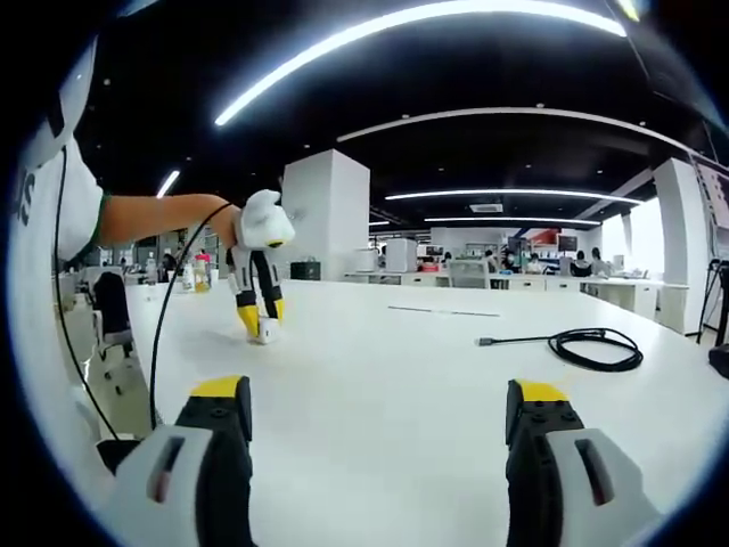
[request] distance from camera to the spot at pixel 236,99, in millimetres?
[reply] roughly 1616 millimetres
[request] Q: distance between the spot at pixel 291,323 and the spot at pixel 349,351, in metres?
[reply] roughly 0.200 metres
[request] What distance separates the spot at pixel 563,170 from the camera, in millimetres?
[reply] roughly 3055 millimetres
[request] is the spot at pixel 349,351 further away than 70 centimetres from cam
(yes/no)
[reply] no
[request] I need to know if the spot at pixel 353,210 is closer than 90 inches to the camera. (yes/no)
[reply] no
